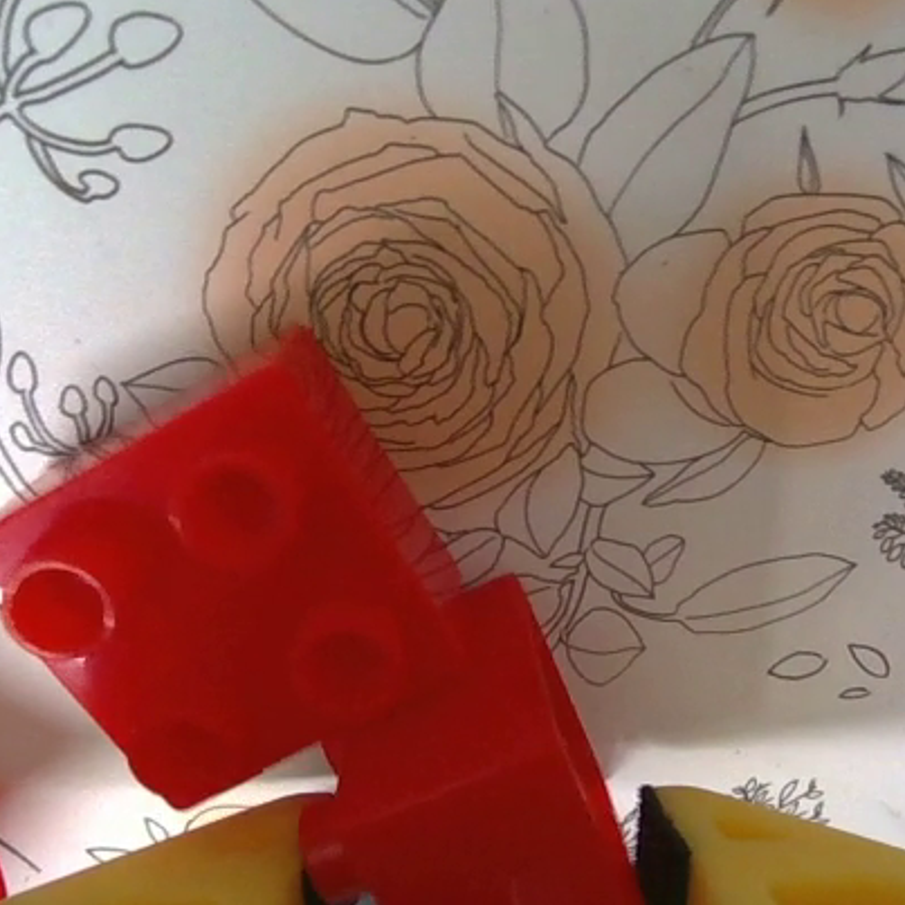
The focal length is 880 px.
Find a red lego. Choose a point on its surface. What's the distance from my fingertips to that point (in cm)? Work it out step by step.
Where the fingertips would meet: at (496, 829), depth ≈ 9.3 cm
Red lego: at (232, 587), depth ≈ 7.1 cm
Forward = object depth − fingertip depth = 7.1 − 9.3 = -2.2 cm
Right of the fingertips ≈ -2.2 cm
Down from the fingertips ≈ -2.8 cm
Total distance = √(forward² + right² + down²) = √((-2.2)² + (-2.2)² + (-2.8)²) = 4.2 cm
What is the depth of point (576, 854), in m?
0.073
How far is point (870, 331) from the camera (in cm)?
8.9
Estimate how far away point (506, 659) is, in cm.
8.0
